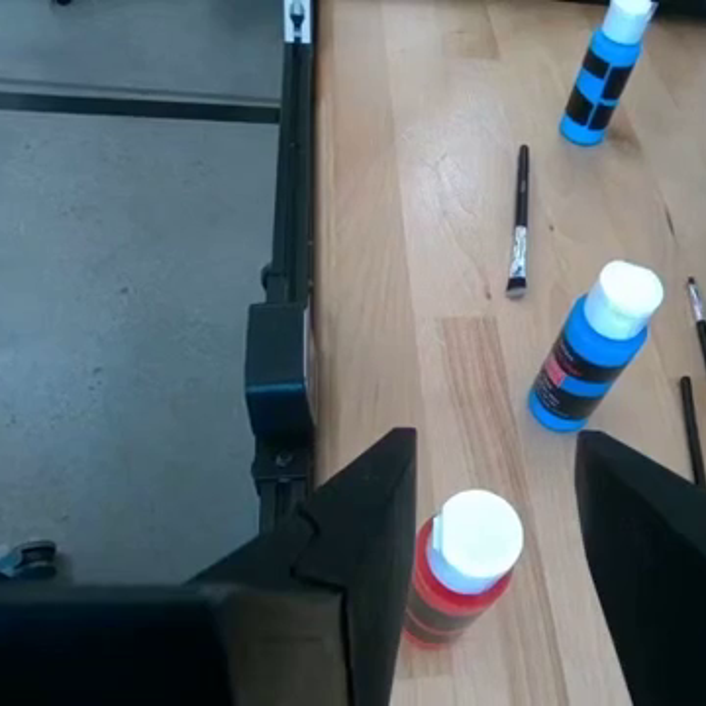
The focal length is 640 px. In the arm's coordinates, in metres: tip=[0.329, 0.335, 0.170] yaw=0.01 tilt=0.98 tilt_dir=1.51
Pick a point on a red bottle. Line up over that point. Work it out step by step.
Red bottle: at (463, 563)
Spot straight below the gripper: (435, 614)
Gap right in the picture ~ 0.005 m
Gap up in the picture ~ 0.008 m
Picture right, in the arm's axes = (cos(yaw), sin(yaw)) = (cos(0.01), sin(0.01)) = (1.000, 0.010)
Picture up, in the arm's axes = (-sin(yaw), cos(yaw)) = (-0.010, 1.000)
Move = gap right * picture right + gap up * picture up = 0.005 * (1.000, 0.010) + 0.008 * (-0.010, 1.000) = (0.005, 0.008) m
New position = tip + move = (0.329, 0.335) + (0.005, 0.008) = (0.334, 0.343) m
Length of the move = sqrt(0.005**2 + 0.008**2) = 0.009 m
Lined up before moving (within 0.02 m)? 0.009 < 0.02, so yes
